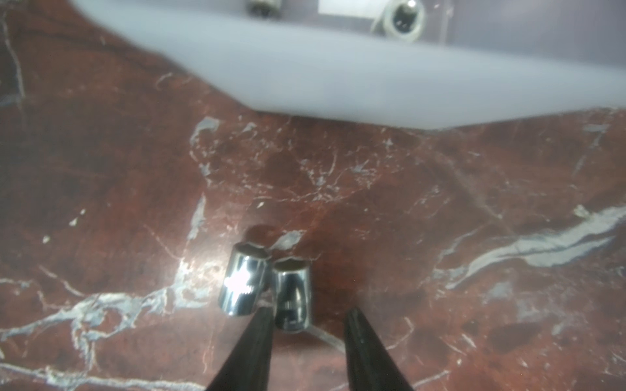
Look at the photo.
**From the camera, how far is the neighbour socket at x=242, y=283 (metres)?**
0.093 metres

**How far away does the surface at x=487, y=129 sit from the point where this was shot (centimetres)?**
10.8 centimetres

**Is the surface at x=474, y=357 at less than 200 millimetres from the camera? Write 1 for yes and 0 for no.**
1

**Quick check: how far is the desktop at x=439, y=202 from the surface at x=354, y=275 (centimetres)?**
5.5 centimetres

